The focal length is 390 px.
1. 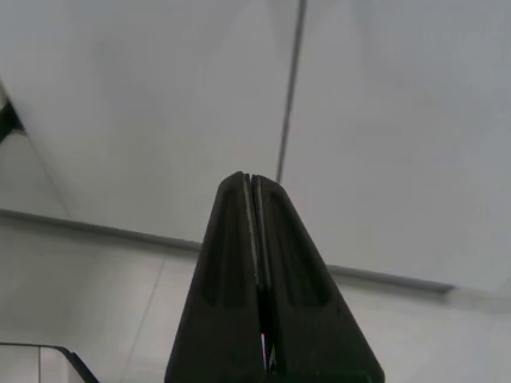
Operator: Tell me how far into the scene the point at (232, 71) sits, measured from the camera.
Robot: 430 mm
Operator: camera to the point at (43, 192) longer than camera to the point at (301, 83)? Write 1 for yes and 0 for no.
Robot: 1
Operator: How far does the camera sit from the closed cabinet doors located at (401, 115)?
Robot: 451 mm
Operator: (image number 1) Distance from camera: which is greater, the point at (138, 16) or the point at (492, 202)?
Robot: the point at (492, 202)
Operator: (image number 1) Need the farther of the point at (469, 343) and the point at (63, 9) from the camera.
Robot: the point at (469, 343)
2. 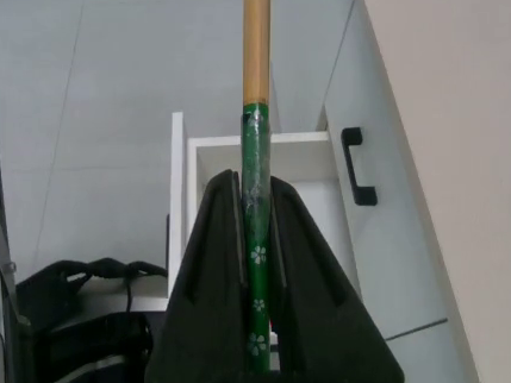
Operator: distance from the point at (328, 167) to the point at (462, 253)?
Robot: 439 mm
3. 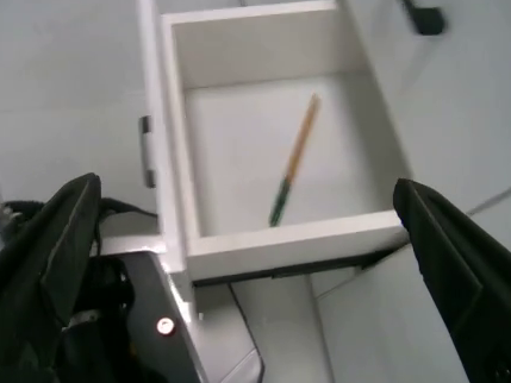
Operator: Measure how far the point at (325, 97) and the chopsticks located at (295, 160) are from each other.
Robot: 125 mm
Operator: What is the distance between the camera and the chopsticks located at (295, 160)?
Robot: 584 mm
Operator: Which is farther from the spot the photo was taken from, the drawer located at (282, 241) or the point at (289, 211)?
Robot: the point at (289, 211)
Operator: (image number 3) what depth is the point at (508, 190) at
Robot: 269 mm
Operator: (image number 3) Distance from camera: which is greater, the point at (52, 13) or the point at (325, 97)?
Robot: the point at (52, 13)
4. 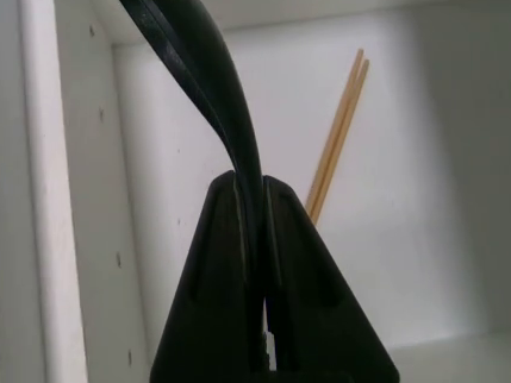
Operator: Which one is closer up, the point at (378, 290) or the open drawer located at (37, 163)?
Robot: the open drawer located at (37, 163)
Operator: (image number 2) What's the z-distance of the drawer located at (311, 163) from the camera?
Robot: 706 mm
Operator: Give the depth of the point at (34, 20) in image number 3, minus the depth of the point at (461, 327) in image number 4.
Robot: 813 mm
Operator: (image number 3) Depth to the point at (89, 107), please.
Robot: 1015 mm
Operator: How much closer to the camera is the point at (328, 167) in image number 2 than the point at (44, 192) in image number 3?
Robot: 203 mm
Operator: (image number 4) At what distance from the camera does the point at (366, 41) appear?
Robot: 347 mm
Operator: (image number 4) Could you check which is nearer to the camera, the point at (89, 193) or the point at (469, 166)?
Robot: the point at (89, 193)
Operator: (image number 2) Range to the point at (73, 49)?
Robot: 1422 mm
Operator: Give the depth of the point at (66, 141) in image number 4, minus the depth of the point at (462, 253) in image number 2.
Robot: -98 mm
